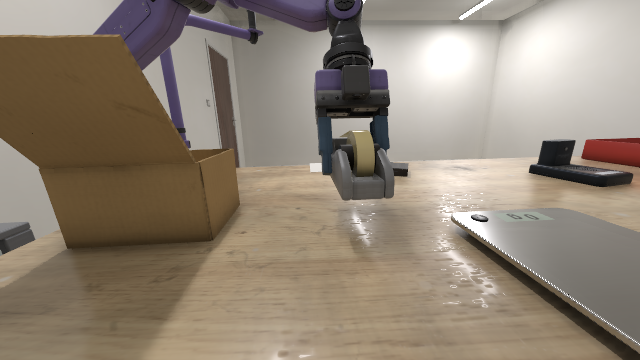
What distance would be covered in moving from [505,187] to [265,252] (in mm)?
479

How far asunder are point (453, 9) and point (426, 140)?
2221 millimetres

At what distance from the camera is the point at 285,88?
432.3cm

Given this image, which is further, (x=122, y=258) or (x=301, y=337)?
(x=122, y=258)

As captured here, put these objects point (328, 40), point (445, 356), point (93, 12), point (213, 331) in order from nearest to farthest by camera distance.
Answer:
point (445, 356) < point (213, 331) < point (93, 12) < point (328, 40)

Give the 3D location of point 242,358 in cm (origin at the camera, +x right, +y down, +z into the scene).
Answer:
(-4.8, 11.0, 14.1)

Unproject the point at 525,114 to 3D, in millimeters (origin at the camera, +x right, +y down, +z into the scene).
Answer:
(3503, -1116, 3895)

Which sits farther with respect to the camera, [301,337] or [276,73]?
[276,73]

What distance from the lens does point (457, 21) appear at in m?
4.207

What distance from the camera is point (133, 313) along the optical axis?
0.176m

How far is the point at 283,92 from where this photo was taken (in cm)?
433.9

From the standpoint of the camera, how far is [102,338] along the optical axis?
156 millimetres

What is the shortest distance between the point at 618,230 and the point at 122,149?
20.77 inches

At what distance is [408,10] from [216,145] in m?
3.760

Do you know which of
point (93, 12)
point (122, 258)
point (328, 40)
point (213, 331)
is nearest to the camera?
point (213, 331)

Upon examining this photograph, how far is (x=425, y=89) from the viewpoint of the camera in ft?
14.714

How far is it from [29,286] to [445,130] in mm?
5458

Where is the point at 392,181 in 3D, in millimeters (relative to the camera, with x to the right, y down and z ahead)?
(77, 2, 242)

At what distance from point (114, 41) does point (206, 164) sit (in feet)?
0.448

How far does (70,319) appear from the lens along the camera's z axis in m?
0.172

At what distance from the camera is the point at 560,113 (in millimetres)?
3360

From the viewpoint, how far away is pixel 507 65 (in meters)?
4.202

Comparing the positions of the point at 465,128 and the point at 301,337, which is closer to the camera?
the point at 301,337
